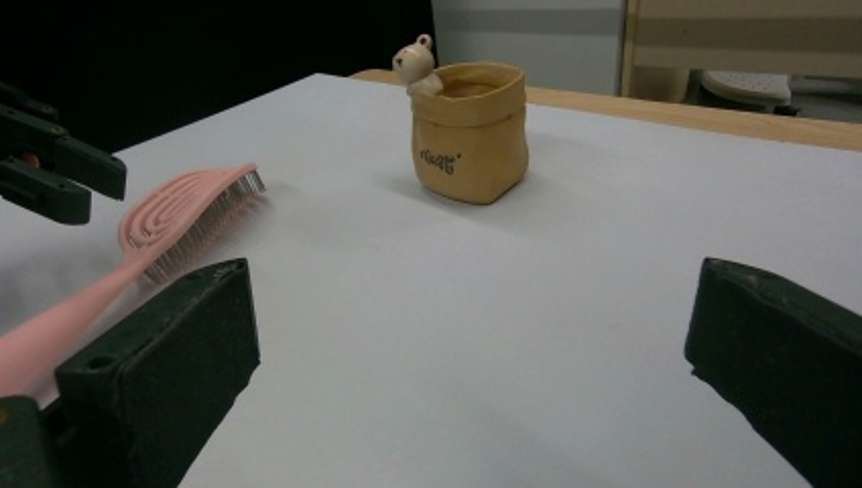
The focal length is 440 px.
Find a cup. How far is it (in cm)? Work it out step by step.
Pixel: (468, 131)
Edge pixels: (414, 136), (524, 132)
Size in the image = sqrt((524 - 414)^2 + (136 - 132)^2) = 110 px
Physical size ≈ 7.4 cm
Distance = focal length * physical size / size in the image = 440 * 7.4 / 110 = 29.6 cm
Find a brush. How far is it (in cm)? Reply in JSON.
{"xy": [188, 214], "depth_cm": 29.4}
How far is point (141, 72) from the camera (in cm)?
109.2
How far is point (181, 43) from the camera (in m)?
1.131
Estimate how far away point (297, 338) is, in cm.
23.2
